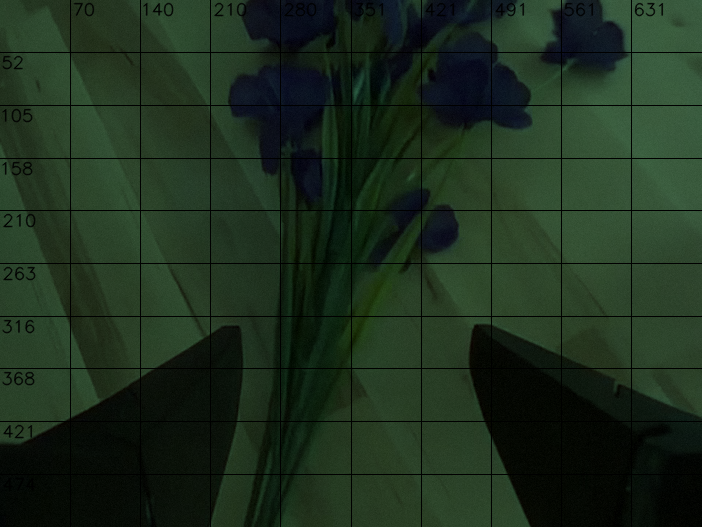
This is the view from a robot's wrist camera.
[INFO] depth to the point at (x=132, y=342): 0.17m
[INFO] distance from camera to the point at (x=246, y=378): 0.17m
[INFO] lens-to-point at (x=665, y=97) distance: 0.19m
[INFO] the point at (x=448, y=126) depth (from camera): 0.19m
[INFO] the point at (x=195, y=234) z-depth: 0.18m
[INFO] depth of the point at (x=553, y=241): 0.18m
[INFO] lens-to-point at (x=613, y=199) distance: 0.18m
